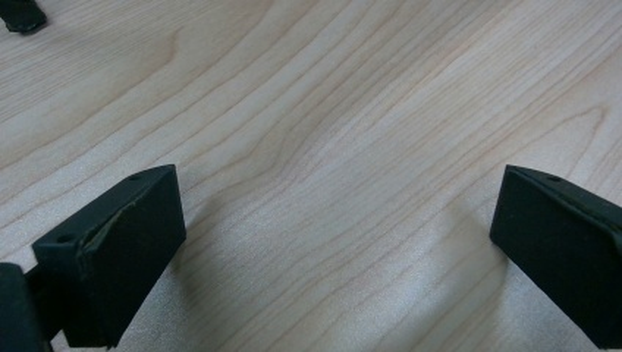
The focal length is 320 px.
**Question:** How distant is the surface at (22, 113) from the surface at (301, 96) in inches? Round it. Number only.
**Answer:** 4

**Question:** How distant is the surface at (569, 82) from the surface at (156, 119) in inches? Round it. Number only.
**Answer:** 7

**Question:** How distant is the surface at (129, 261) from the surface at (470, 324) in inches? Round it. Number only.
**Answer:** 4

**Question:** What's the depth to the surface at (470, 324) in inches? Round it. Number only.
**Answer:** 4

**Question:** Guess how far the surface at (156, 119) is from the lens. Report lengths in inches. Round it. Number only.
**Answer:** 5

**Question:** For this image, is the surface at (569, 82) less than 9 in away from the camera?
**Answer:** Yes.

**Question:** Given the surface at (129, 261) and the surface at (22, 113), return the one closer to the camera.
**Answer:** surface at (129, 261)

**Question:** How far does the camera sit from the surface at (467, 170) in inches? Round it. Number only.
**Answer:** 5

